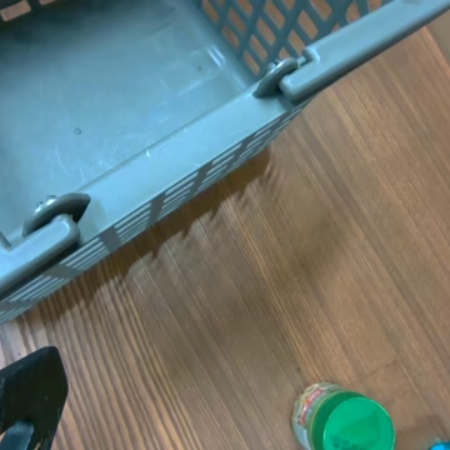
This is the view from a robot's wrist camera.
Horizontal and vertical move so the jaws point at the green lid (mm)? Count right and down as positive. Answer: [72, 226]
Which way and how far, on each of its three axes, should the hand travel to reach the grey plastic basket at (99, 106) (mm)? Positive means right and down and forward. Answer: [-166, -4, 329]
